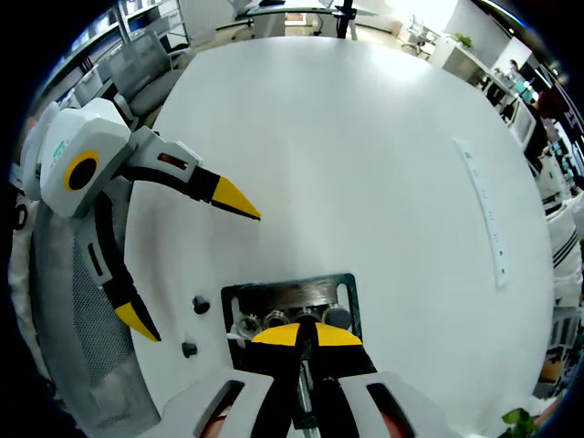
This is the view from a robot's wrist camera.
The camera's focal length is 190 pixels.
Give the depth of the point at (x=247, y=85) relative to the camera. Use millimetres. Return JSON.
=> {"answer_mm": 267}
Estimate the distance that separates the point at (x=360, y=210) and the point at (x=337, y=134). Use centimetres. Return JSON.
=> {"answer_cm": 11.5}
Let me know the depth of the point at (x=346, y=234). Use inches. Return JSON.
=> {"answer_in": 8.2}
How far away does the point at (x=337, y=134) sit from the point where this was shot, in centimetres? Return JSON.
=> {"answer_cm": 24.3}
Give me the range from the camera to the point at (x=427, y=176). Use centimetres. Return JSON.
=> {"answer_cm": 23.7}
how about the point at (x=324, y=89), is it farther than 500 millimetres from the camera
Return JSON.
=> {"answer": false}
